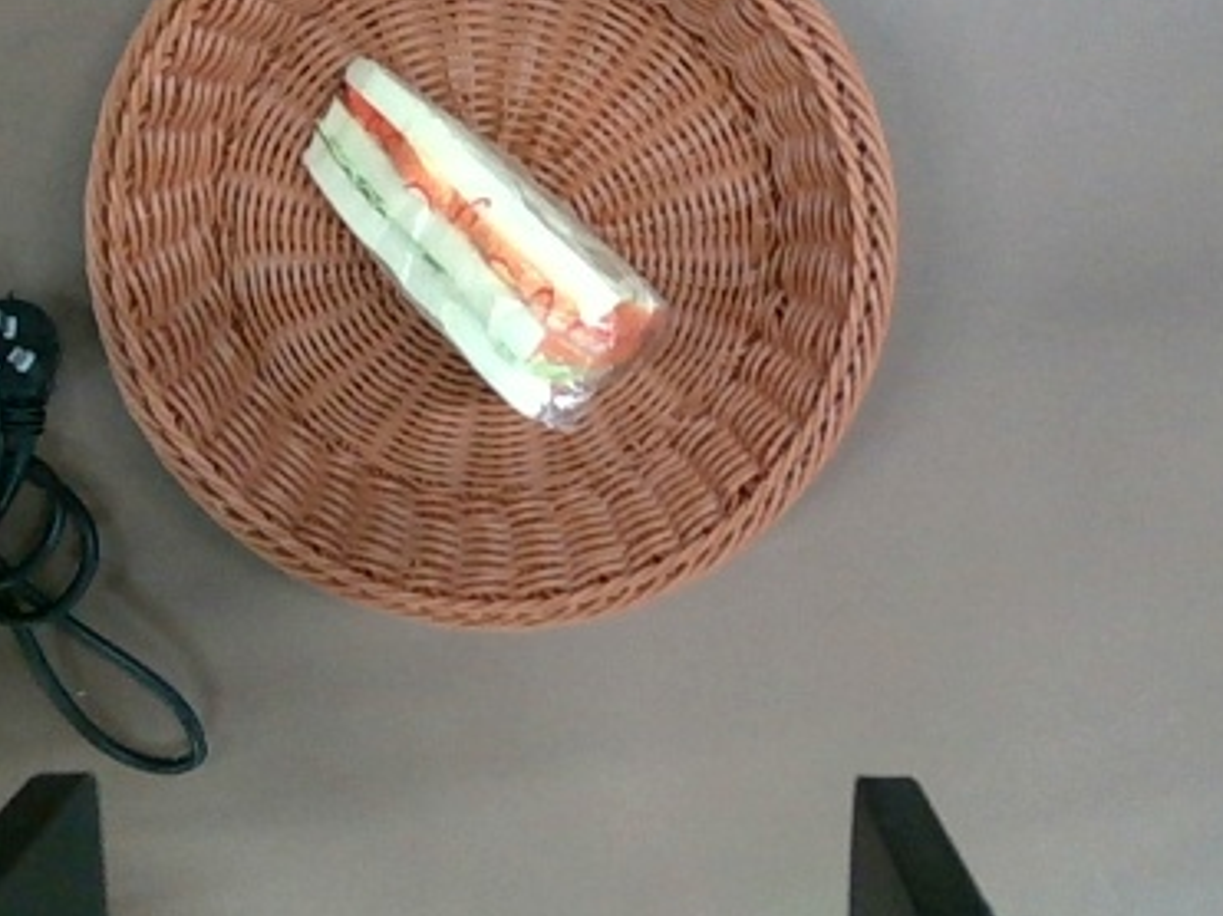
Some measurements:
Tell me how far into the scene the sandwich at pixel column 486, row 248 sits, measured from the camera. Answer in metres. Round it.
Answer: 0.42m
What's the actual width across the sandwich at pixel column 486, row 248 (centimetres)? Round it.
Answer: 6cm
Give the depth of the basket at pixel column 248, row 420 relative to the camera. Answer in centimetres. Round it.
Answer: 52cm
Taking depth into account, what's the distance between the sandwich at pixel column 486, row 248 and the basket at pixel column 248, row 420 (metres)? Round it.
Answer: 0.16m
